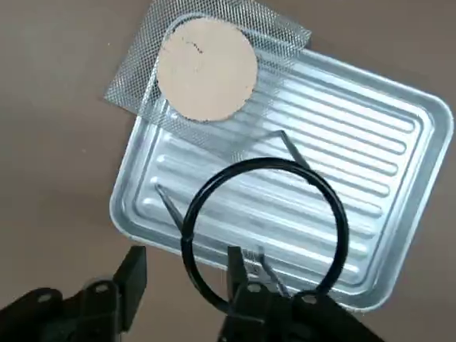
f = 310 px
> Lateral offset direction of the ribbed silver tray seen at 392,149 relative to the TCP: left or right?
Right
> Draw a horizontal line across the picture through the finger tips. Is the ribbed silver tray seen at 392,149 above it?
Yes
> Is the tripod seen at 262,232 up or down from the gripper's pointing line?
Down
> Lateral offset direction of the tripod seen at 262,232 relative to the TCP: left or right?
Right
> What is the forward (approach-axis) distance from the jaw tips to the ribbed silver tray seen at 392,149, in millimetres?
125 millimetres
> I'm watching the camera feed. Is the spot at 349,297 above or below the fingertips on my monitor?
Below
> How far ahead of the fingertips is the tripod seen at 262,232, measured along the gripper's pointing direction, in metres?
0.116 metres
